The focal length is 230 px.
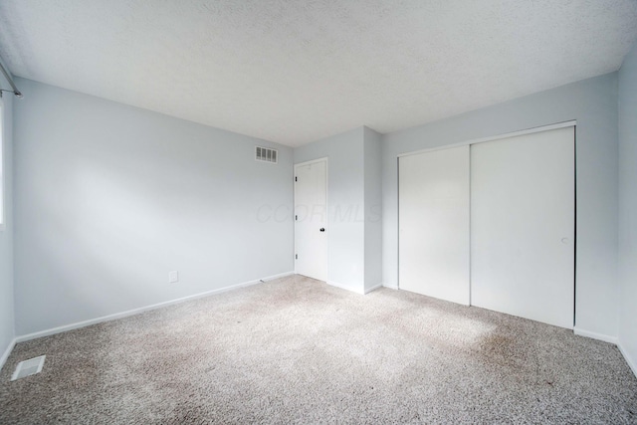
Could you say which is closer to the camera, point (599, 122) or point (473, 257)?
point (599, 122)

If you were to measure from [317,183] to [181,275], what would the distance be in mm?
2449

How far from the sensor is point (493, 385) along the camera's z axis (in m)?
1.62

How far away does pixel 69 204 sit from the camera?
2.38 meters

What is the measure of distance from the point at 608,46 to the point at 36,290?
533cm

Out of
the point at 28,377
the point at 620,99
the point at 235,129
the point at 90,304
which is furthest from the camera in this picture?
the point at 235,129

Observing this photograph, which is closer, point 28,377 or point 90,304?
point 28,377

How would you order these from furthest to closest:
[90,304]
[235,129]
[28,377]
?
[235,129], [90,304], [28,377]

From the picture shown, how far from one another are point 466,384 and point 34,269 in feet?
12.6

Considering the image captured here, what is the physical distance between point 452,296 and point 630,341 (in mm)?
1437

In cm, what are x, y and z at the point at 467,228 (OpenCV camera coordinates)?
(190, 20, 298)

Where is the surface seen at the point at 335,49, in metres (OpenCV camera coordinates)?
(0.14, -1.27, 1.82)

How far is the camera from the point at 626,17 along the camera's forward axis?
1510 millimetres

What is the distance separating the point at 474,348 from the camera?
6.72 ft

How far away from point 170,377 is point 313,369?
3.43ft

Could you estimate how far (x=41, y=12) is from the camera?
1.47 metres

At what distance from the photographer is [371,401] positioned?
149 centimetres

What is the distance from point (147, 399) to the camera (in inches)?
59.6

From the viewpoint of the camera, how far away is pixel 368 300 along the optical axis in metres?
3.18

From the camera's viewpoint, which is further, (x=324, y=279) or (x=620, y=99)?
(x=324, y=279)

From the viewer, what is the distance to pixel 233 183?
3.65 meters

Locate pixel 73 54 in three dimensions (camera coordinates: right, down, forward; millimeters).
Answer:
(-1967, -1269, 1873)

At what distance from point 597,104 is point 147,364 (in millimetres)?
4553
